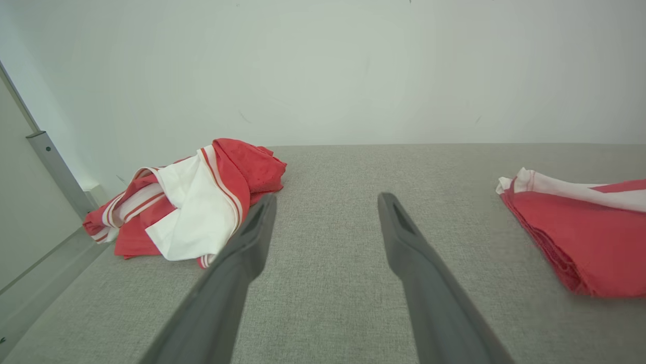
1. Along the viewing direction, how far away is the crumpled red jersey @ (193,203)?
10.2 in
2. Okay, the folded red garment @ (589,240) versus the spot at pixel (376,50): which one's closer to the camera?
the folded red garment @ (589,240)
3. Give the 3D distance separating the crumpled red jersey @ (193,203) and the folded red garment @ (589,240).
15.0 in
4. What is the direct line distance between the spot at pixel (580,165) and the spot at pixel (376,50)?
17.0 in
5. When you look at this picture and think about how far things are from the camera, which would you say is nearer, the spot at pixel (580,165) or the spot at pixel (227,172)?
the spot at pixel (227,172)
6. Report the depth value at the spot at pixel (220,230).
9.6 in
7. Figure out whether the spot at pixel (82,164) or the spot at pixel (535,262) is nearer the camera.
the spot at pixel (535,262)
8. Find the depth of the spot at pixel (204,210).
10.1 in
